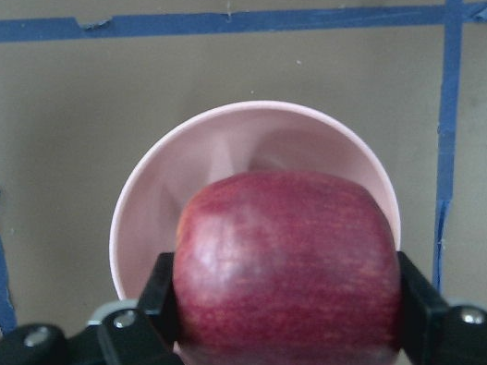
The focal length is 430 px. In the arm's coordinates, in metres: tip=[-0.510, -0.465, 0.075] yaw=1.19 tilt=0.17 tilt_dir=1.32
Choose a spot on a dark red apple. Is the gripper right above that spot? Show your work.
Dark red apple: at (287, 273)
Spot straight below the gripper: (280, 274)
Offset right in the image ≈ -0.008 m
Offset up in the image ≈ 0.020 m
Image right, in the arm's axes = (cos(yaw), sin(yaw)) = (cos(1.19), sin(1.19)) = (0.372, 0.928)
Image up, in the arm's axes = (-sin(yaw), cos(yaw)) = (-0.928, 0.372)
Move = offset right × image right + offset up × image up = -0.008 × (0.372, 0.928) + 0.020 × (-0.928, 0.372) = (-0.022, 0.000) m
Goal = tip + move = (-0.510, -0.465) + (-0.022, 0.000) = (-0.532, -0.465) m
Distance to move = √((-0.022)² + 0.000²) = 0.022 m
Lined up (within 0.02 m)? 0.022 ≥ 0.02, so no
